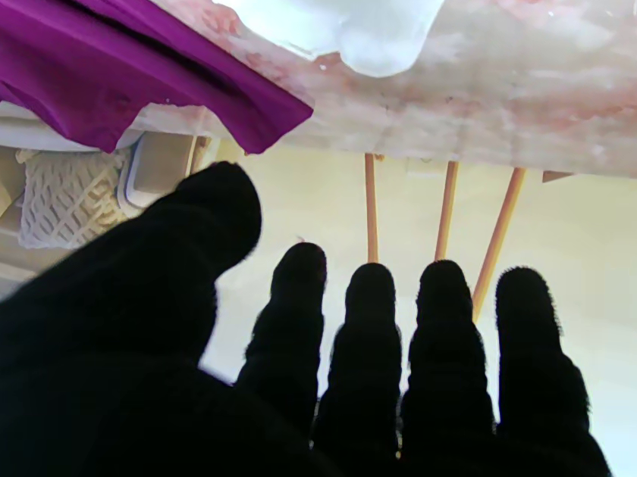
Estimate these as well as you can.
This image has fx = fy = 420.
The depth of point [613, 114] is 7.5 in.
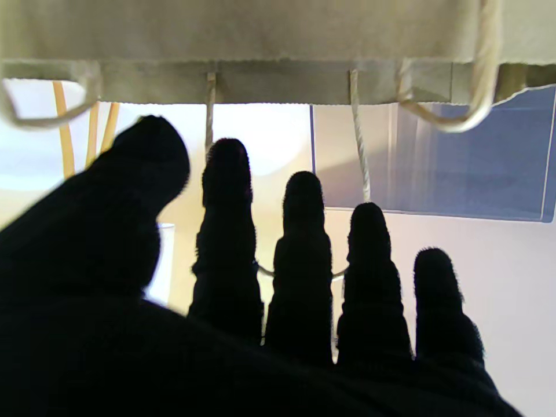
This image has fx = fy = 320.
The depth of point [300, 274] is 4.3 in.
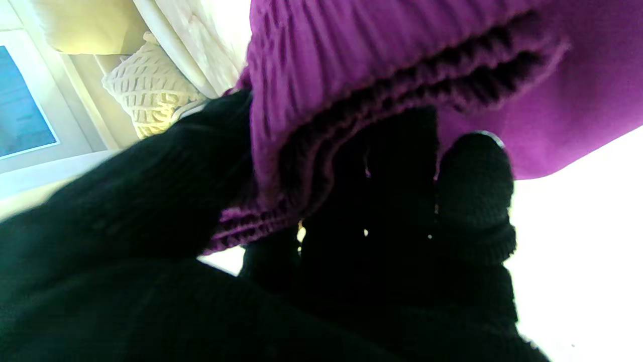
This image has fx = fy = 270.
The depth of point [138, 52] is 26.0 in.
